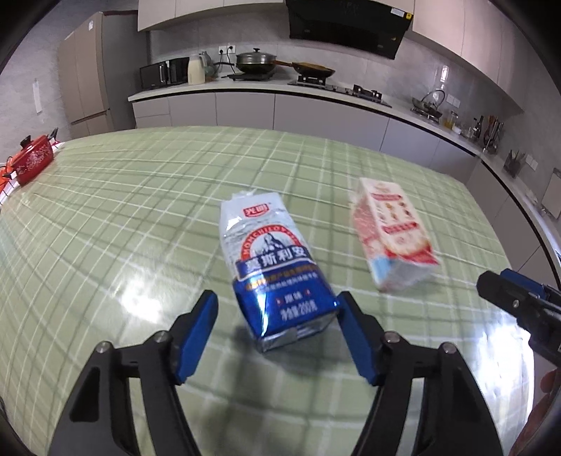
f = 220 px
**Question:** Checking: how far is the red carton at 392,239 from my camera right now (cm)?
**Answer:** Approximately 15.0 cm.

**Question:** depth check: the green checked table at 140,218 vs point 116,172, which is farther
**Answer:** Point 116,172, by depth.

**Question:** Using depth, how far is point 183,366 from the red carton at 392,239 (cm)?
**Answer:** Roughly 15.9 cm in a straight line.

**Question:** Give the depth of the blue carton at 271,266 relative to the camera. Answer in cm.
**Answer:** Roughly 11.4 cm from the viewpoint.

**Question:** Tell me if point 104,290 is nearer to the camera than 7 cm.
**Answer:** No

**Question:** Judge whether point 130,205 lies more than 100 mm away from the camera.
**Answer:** Yes

